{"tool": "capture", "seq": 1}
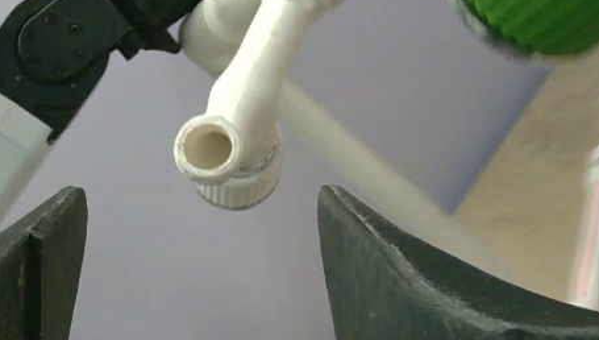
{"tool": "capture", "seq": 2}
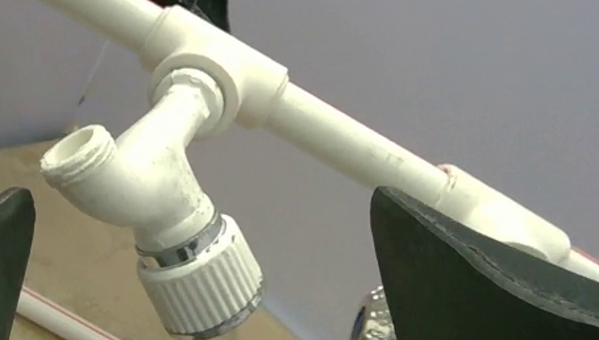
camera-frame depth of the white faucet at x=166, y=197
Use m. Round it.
0.17

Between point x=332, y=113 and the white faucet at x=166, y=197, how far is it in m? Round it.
0.12

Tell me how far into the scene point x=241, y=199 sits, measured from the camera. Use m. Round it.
0.81

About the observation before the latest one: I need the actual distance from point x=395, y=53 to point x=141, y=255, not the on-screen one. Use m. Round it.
0.38

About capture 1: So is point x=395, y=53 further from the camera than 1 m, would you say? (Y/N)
N.

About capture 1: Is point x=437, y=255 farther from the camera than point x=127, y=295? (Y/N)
N.

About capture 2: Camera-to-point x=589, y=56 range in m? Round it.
0.61

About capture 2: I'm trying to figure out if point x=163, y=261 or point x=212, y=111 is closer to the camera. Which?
point x=163, y=261

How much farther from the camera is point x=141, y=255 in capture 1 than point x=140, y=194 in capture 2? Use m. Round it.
0.47

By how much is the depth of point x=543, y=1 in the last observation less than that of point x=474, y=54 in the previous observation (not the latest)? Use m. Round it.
0.12

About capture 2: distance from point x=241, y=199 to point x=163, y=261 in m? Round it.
0.64

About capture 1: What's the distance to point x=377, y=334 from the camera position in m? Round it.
0.10

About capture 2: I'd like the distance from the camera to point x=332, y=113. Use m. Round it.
0.26

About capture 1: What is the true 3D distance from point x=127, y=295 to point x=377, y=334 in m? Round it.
0.57

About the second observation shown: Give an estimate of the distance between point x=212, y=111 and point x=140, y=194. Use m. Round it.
0.07

